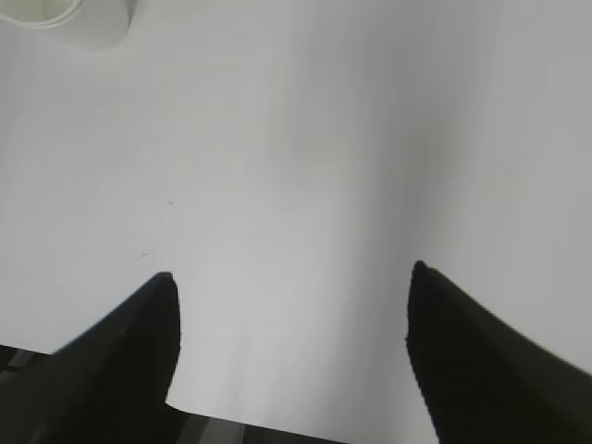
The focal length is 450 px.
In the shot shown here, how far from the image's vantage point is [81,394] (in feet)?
0.225

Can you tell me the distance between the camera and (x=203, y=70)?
367 mm

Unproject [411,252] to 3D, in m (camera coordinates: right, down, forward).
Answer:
(0.093, 0.038, 0.373)

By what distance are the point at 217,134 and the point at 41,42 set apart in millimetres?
159

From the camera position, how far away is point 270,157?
0.370 meters

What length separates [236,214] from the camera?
373 millimetres

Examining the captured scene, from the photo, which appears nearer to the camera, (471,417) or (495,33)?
(471,417)

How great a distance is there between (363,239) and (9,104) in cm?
30.8

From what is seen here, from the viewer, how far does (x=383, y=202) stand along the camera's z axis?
1.218ft

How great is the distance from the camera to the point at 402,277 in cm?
37.4

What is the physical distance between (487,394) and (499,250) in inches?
12.58

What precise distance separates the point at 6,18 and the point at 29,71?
0.322ft

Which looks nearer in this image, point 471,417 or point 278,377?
point 471,417

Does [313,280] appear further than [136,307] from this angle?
Yes

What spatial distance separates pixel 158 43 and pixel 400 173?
0.222 metres

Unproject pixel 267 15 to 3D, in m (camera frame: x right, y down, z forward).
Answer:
(-0.024, -0.152, 0.365)

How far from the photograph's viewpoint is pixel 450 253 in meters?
0.373

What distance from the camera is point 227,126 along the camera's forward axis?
36.9 cm

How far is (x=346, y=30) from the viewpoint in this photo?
364 mm

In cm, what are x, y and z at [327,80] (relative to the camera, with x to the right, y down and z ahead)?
(2.4, -10.0, 36.7)

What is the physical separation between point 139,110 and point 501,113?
0.292 meters
